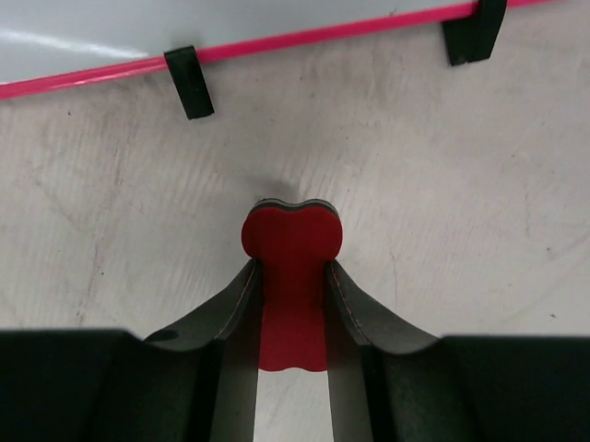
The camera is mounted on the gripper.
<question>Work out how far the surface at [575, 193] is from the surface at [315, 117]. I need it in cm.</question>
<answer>It comes to 17.6 centimeters.</answer>
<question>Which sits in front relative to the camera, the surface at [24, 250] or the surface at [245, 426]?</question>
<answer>The surface at [245, 426] is nearer the lens.</answer>
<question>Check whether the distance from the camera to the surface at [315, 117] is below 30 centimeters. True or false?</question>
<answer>True</answer>
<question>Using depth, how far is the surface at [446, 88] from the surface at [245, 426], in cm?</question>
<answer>~19.9 centimeters</answer>
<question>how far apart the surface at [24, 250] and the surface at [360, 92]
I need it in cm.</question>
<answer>Around 19.8 centimeters.</answer>
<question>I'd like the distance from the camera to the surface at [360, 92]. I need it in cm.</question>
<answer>Estimated at 19.9 centimeters.</answer>
